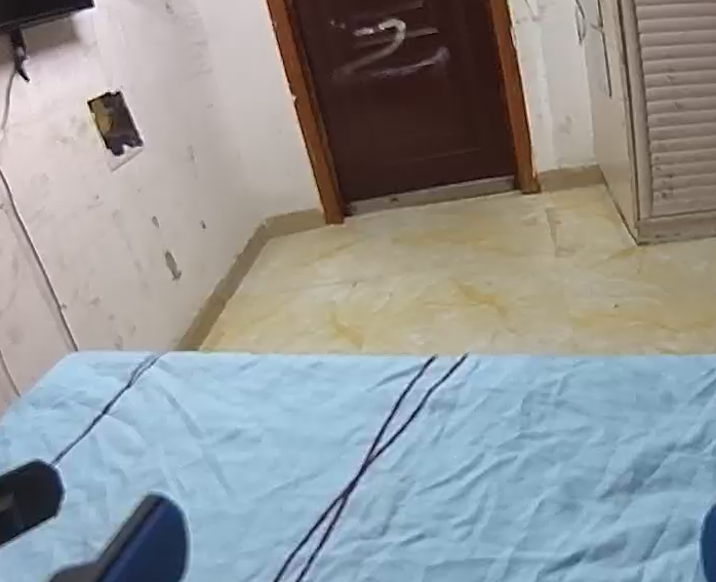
- the spot at pixel [439, 206] z-depth: 2.59 meters.
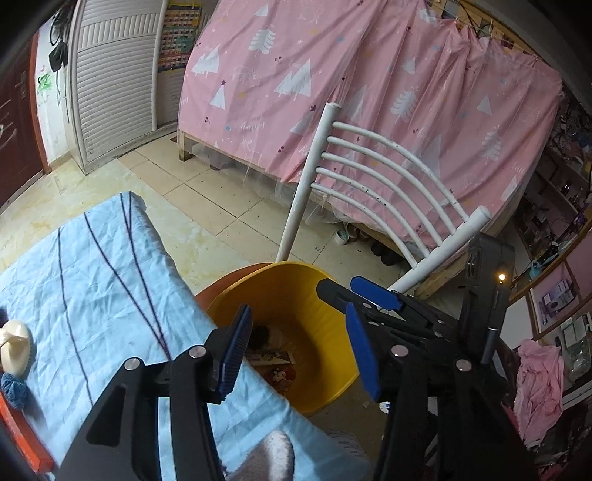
- the spot at pixel [422, 106] z-depth: 0.77 meters.
